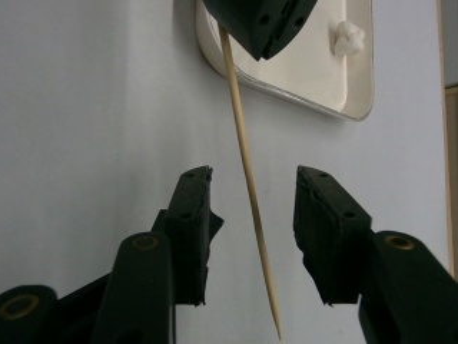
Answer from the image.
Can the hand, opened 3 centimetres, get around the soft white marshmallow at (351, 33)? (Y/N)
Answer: Y.
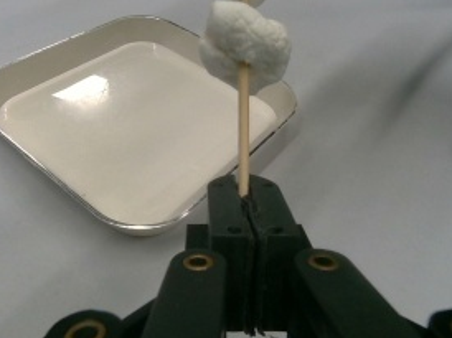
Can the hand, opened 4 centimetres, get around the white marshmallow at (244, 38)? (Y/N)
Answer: Y.
